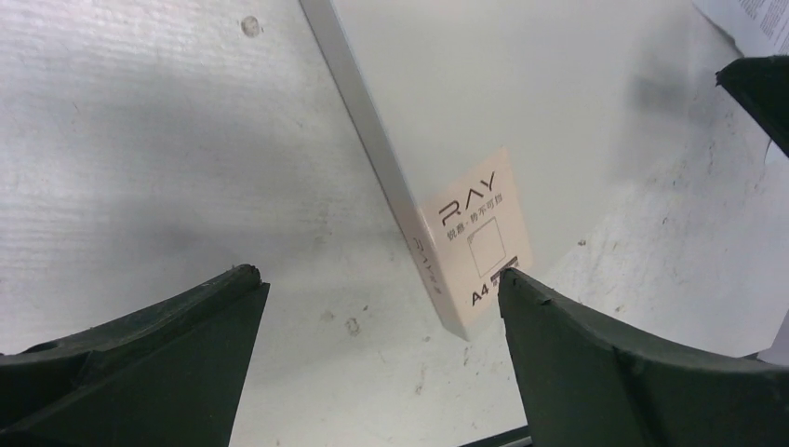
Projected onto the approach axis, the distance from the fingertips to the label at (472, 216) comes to 50 millimetres.
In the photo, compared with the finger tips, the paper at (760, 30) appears higher.
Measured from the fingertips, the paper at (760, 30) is 366 millimetres away.
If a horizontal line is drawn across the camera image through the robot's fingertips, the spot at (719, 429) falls below it.
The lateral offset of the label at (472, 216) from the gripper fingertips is 44 millimetres right.
